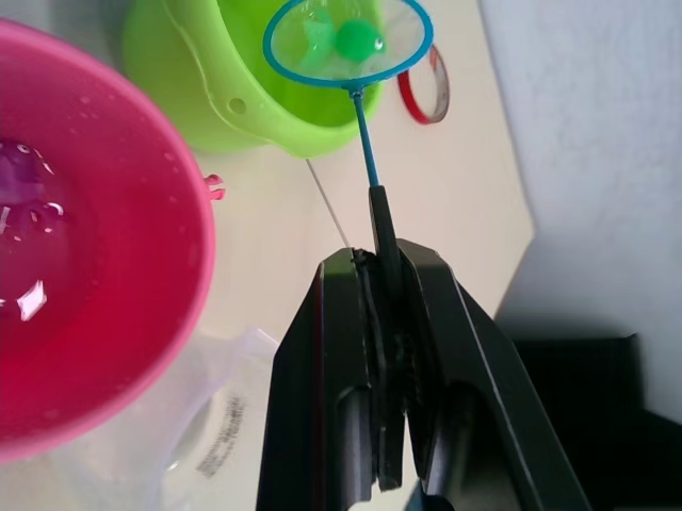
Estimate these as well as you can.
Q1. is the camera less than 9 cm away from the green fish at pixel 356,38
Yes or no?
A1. no

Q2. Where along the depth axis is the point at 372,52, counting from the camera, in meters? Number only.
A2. 0.171

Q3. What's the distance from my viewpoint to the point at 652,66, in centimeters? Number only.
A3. 50.3

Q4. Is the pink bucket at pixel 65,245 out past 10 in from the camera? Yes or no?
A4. no

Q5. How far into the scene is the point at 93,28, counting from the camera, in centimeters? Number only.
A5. 18.6

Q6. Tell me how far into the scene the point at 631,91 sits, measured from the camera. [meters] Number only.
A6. 0.529

